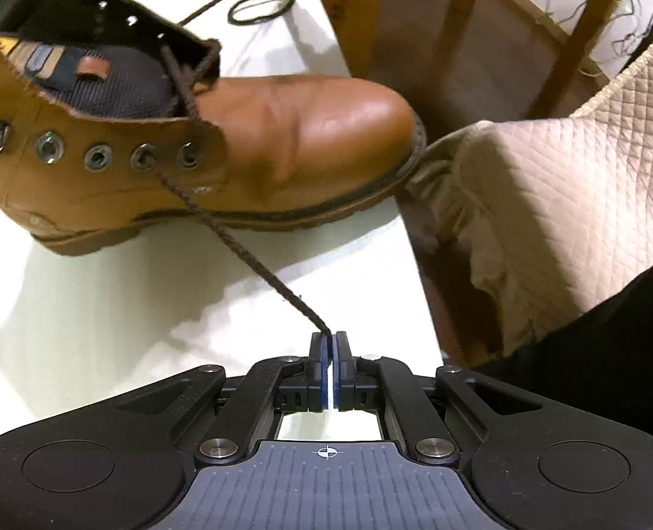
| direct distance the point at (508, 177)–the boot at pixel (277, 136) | 47.9 centimetres |
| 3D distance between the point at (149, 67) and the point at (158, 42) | 2.1 centimetres |
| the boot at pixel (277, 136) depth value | 17.6 centimetres |
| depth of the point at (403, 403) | 7.6 centimetres |
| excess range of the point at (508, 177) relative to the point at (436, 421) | 46.0 centimetres |
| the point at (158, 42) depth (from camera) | 14.6 centimetres |
